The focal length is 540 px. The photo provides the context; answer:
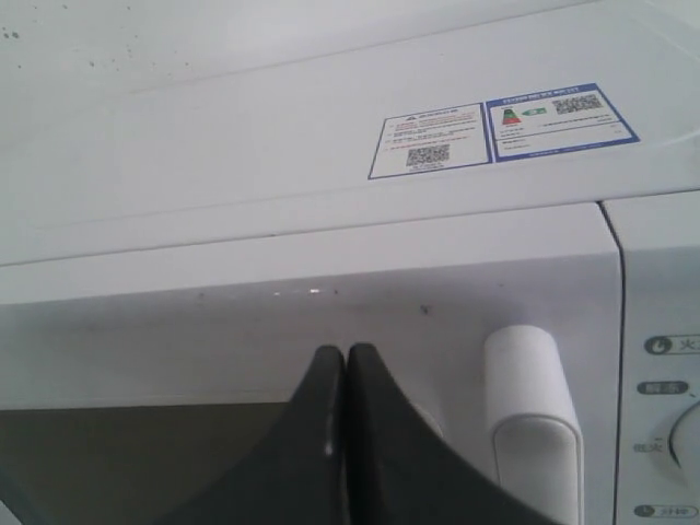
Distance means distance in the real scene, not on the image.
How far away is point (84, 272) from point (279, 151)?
0.106 meters

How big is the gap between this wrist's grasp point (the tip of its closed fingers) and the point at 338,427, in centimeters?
3.6

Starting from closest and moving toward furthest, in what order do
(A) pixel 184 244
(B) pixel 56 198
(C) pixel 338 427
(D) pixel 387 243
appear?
1. (C) pixel 338 427
2. (D) pixel 387 243
3. (A) pixel 184 244
4. (B) pixel 56 198

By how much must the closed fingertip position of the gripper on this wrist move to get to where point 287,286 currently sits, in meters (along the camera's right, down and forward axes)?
(-0.018, -0.018, 0.043)

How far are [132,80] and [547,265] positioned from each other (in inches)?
17.38

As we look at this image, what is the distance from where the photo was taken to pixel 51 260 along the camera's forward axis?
21.5 cm

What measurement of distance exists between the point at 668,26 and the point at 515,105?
0.119m

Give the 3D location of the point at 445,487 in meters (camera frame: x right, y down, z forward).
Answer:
(0.012, 0.030, 0.066)

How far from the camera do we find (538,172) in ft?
0.600

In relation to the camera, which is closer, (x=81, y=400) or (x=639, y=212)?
(x=639, y=212)

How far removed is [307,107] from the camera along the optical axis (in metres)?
0.317

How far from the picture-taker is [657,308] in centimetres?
14.3

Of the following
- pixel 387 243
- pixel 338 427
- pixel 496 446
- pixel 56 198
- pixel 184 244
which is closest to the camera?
pixel 338 427

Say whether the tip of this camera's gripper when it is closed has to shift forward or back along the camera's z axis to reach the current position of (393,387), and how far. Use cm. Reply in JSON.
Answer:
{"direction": "back", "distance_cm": 2.6}

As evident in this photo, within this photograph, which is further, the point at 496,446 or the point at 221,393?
the point at 221,393

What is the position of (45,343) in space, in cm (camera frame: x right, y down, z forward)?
(-10.7, 3.7, 19.3)

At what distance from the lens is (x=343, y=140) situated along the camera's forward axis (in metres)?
0.254

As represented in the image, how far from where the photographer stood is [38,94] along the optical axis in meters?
0.501

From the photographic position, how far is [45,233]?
0.797ft

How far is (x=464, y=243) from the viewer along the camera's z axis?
15.8cm

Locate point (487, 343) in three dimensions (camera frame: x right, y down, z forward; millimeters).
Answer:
(40, 30, 156)

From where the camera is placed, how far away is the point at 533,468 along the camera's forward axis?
0.132 m

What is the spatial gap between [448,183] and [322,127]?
0.108 metres

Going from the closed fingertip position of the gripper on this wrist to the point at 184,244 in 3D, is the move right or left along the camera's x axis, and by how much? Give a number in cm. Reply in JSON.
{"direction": "left", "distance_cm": 6.0}

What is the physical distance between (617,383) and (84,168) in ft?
0.961

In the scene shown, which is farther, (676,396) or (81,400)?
(81,400)

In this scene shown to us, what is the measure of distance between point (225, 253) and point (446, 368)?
83 millimetres
